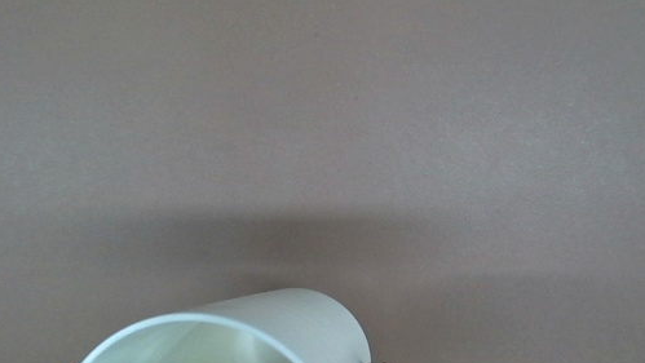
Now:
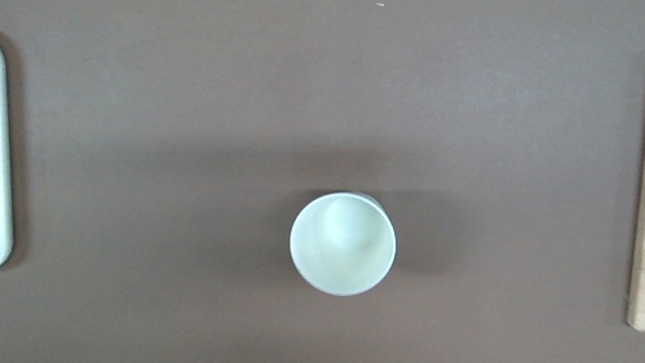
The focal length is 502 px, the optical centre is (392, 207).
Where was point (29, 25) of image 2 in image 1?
out of view
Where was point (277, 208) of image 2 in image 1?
[203, 256]
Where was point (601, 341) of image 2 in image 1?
out of view
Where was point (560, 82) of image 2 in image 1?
[629, 58]
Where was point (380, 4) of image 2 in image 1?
out of view
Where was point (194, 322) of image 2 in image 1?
out of view
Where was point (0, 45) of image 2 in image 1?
out of view
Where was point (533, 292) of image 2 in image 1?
out of view
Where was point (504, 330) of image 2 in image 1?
out of view
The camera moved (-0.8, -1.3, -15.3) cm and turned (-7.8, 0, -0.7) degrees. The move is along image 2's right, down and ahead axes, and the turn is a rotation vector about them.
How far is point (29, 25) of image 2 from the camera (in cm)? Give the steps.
Match in image 1: out of view, so can't triangulate
Depth ≈ 42.5 cm
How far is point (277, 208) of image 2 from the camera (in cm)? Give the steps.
Match in image 1: (203, 256)
Lens distortion: small
With the camera's turn undone = (203, 256) rotated by (7.8, 0, 0.7) degrees = (204, 185)
Shift in x = 204 − 277 = -73 px
Pixels from centre = 204 − 392 = -188 px
Depth = (focal length × move right − pixels from centre × move ahead) ÷ shift = (502 × (-0.8) − (-188) × (-15.3)) ÷ (-73) = (-401.6 − 2876.4) ÷ (-73) = -3278 ÷ (-73) = 44.9 cm
